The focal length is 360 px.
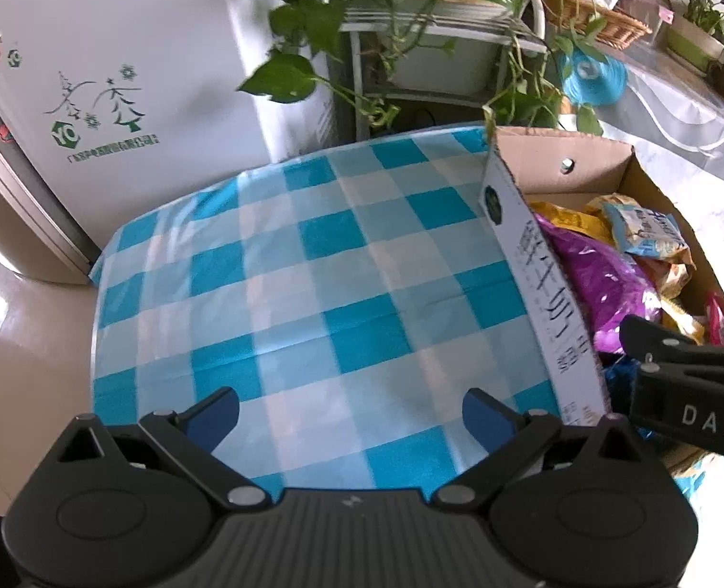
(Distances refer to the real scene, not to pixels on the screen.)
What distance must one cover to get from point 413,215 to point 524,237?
0.12 m

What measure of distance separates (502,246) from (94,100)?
1.687 ft

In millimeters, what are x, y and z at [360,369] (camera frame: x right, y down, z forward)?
(-1, 54, 250)

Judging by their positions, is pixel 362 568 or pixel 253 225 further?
pixel 253 225

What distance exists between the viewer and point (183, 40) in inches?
10.10

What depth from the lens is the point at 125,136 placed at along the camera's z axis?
14.56 inches

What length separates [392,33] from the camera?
27.0cm

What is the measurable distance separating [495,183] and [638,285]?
0.506ft

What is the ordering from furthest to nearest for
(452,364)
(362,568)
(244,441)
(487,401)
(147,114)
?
(147,114)
(452,364)
(244,441)
(487,401)
(362,568)

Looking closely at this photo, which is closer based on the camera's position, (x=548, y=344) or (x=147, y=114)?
(x=548, y=344)

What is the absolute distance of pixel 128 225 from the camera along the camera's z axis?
1.246 feet

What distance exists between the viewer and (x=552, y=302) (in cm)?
22.2

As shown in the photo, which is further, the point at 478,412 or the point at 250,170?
the point at 250,170

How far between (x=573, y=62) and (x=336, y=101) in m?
0.42

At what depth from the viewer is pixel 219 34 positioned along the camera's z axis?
25.4 centimetres

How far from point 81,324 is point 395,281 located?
2.489ft

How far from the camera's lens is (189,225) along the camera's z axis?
0.36 meters

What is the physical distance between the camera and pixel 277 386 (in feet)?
0.81

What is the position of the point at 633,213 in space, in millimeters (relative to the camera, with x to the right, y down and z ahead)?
(233, -71, 234)

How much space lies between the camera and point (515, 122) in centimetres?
34.0

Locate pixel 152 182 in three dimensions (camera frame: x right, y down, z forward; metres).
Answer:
(-0.311, -0.170, 0.447)

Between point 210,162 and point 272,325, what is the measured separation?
0.27m

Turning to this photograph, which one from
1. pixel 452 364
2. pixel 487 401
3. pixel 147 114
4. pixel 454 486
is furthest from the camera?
pixel 147 114
